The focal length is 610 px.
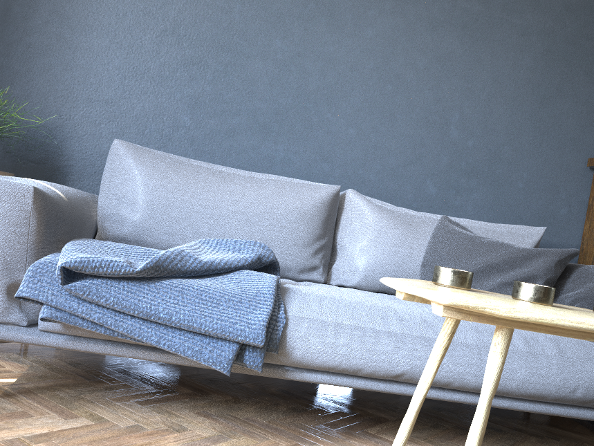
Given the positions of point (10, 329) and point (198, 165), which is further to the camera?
point (198, 165)

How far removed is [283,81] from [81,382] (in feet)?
4.63

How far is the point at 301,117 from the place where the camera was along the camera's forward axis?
2.60 meters

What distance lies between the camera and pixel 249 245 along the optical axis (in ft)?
6.25

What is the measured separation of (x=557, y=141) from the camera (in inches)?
110

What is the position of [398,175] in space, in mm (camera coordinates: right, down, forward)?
(446, -206, 2676)

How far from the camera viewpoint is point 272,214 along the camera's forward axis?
2.20m

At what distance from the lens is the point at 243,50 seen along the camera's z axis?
2.55 m

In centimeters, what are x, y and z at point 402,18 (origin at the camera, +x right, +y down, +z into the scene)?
(46, -89, 267)

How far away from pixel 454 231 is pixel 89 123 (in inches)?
58.3

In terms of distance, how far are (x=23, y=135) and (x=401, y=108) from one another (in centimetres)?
155

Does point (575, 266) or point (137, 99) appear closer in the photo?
point (575, 266)

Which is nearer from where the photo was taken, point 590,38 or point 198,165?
point 198,165

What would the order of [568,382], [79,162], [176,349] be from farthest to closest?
[79,162]
[568,382]
[176,349]

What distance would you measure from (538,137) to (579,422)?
4.16ft

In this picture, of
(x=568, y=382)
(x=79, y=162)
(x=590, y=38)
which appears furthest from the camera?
(x=590, y=38)

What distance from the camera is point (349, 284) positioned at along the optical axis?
2277 mm

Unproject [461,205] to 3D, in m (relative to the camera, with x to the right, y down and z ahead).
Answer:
(0.74, -0.08, 2.73)

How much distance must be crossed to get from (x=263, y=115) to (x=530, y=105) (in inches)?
48.1

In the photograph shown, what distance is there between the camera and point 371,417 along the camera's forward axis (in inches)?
84.0

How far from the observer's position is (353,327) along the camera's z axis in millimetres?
1708

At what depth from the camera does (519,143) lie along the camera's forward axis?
2.77 meters

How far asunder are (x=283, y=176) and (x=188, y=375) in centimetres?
90
